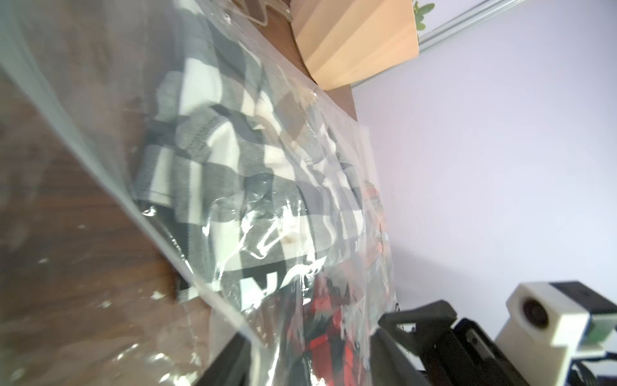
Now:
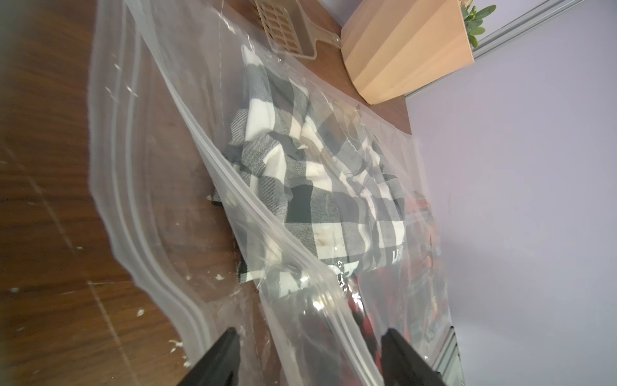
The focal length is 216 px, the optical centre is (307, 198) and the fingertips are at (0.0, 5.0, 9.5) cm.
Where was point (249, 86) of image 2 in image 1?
[183, 40]
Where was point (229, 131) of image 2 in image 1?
[154, 101]
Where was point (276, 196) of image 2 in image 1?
[228, 188]
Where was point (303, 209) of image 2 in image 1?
[263, 202]
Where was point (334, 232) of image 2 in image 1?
[300, 227]
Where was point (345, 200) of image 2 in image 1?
[310, 190]
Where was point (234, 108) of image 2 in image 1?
[162, 69]
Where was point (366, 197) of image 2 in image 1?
[328, 187]
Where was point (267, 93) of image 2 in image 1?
[210, 53]
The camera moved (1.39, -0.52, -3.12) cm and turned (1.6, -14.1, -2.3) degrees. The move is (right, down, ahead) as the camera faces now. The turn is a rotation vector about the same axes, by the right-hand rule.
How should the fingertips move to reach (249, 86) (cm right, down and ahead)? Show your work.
Same point in image 1: (183, 40)
Lens distortion: small
Corrected for the turn = (183, 40) rotated by (-1.6, 14.1, 2.3) degrees = (253, 60)
Parallax in y = 60 − 86 = -26 px
Pixels from centre = 60 − 198 = -138 px
Depth = (focal length × move down − pixels from centre × move ahead) ÷ parallax = (216 × (-0.52) − (-138) × (-3.12)) ÷ (-26) = (-112.32 − 430.56) ÷ (-26) = -542.88 ÷ (-26) = 20.9 cm
Right of the camera ≈ -5.7 cm
Down from the camera ≈ -10.2 cm
From the fingertips = (right, down, depth) − fingertips = (-5.7, -10.2, 20.9) − (0.0, 5.0, 9.5) = (-5.7, -15.2, 11.4) cm
Between the fingers? no
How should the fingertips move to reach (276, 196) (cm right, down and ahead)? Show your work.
Same point in image 1: (228, 188)
Lens distortion: small
Corrected for the turn = (228, 188) rotated by (-1.6, 14.1, 2.3) degrees = (285, 193)
Parallax in x = 285 − 276 = 9 px, too small to triangulate
Depth ≈ 19.0 cm
Right of the camera = (x − centre x) × depth ÷ focal length = (276 − 307) × 19.0 ÷ 216 = -2.7 cm
Down from the camera = (y − centre y) × depth ÷ focal length = (196 − 198) × 19.0 ÷ 216 = -0.2 cm
From the fingertips = (right, down, depth) − fingertips = (-2.7, -0.2, 19.0) − (0.0, 5.0, 9.5) = (-2.7, -5.2, 9.5) cm
Between the fingers? no
